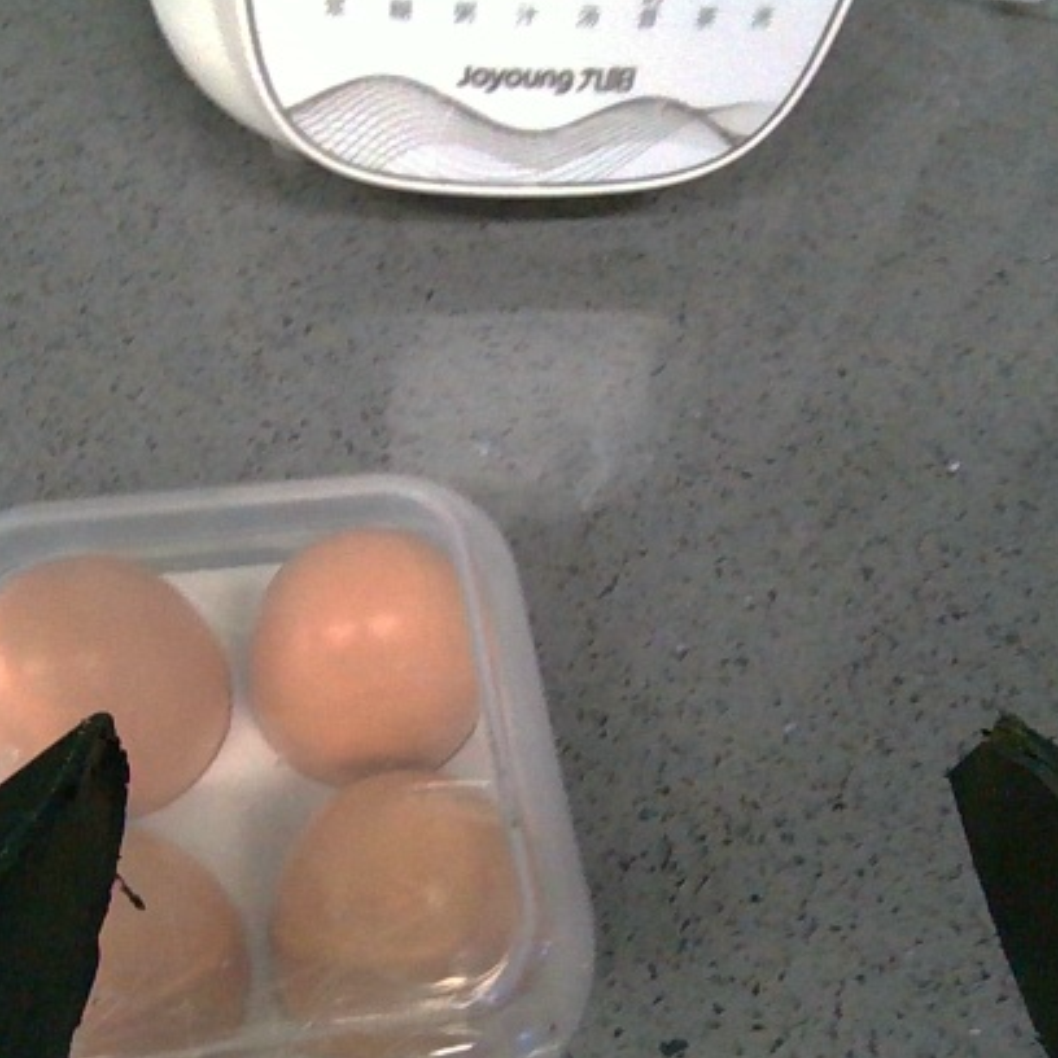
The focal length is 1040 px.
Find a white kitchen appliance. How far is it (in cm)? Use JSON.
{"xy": [543, 47], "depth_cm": 25.6}
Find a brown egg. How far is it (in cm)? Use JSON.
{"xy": [81, 636], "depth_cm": 15.7}
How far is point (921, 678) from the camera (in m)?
0.238
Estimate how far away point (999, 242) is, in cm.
33.7
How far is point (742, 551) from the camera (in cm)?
25.5
